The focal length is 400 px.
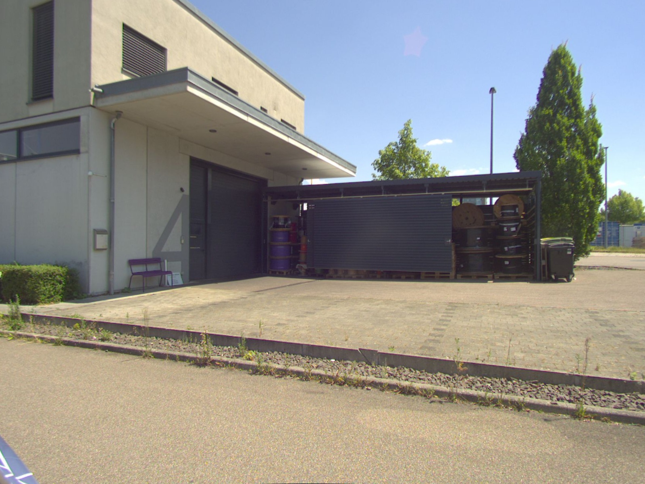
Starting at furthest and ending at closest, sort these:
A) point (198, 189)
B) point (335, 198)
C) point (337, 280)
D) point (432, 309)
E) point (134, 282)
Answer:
point (335, 198) > point (337, 280) > point (198, 189) > point (134, 282) > point (432, 309)

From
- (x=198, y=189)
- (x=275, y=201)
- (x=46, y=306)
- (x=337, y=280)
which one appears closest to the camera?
(x=46, y=306)

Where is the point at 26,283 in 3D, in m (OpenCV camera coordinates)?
(-6.70, 0.92, 8.92)

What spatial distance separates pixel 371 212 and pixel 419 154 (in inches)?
337

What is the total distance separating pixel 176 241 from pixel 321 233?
578cm

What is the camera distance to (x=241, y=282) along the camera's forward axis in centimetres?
1447

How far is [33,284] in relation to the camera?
8.89 metres

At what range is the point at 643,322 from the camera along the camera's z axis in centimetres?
667

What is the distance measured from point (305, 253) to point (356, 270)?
115 inches

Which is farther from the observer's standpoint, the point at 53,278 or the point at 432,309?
the point at 53,278

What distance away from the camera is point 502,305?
8.60 m

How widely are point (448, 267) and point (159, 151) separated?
33.8 ft

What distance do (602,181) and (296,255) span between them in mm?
13058

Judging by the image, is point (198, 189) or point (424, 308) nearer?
point (424, 308)

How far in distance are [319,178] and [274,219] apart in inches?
165

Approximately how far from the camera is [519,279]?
14.0 m

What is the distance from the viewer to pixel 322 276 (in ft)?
57.6

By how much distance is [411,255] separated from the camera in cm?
1479

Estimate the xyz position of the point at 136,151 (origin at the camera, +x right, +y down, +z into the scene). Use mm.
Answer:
(-5282, -2497, 11239)

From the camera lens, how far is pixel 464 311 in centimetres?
785

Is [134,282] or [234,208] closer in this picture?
[134,282]

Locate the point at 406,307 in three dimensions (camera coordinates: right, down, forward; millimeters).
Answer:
(1747, 1326, 8442)

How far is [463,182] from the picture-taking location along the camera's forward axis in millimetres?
15071
